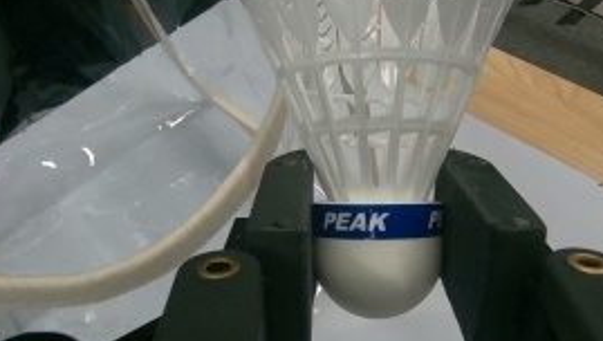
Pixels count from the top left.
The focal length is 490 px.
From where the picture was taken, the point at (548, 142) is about 14.9 inches away.
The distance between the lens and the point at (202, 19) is 20.5 inches.
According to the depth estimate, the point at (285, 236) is 3.0 inches from the camera.
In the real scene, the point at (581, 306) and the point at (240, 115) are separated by 14.6 inches, point to point.
